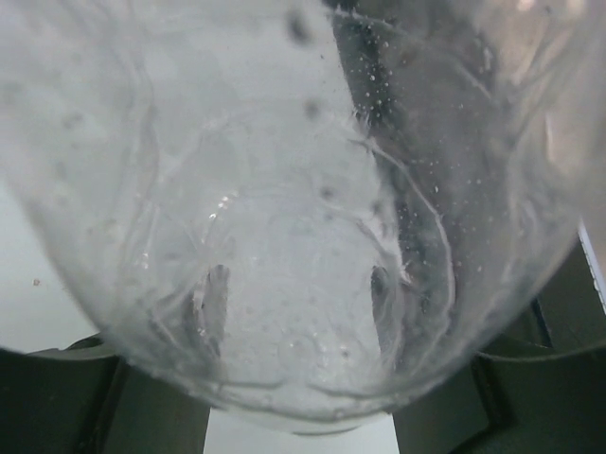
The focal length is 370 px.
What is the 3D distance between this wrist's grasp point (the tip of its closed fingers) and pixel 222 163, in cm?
17.3

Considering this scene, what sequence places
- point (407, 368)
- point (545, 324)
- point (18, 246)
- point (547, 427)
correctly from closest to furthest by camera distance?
point (547, 427), point (407, 368), point (18, 246), point (545, 324)

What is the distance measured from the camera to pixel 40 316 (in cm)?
24.0

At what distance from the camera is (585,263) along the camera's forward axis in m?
0.310

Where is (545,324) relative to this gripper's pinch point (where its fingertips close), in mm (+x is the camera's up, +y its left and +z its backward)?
(-66, -199, -149)

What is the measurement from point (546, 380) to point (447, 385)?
32mm

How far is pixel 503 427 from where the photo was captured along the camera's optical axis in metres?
0.058

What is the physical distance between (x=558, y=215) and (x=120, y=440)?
359mm

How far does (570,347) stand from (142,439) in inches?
13.54

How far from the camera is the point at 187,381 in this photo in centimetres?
9.8

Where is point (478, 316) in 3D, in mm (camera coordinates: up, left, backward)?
(-73, -135, -285)

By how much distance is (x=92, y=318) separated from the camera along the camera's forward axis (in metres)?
0.256

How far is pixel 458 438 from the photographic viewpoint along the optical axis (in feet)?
0.232

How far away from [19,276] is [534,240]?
1.271 feet

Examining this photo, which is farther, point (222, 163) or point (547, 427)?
point (222, 163)

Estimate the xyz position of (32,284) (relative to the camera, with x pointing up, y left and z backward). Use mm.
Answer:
(-41, 182, -241)

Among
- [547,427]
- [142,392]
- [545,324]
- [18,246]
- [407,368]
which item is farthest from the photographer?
[545,324]

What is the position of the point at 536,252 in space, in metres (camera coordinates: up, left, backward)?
(-0.024, -0.191, -0.303)

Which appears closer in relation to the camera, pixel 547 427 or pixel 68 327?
pixel 547 427

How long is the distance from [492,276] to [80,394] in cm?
29.8

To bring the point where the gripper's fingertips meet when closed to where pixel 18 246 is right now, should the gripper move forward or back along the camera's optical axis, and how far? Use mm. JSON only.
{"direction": "forward", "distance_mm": 92}

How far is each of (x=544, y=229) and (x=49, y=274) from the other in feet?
1.257

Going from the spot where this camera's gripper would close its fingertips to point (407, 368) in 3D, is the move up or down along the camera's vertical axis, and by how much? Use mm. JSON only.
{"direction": "down", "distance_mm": 23}

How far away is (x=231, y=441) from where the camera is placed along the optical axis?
0.254 meters

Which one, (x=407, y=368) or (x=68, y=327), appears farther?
(x=68, y=327)

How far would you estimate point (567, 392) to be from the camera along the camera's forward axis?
4.5cm

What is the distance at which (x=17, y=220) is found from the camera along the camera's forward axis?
0.243 meters
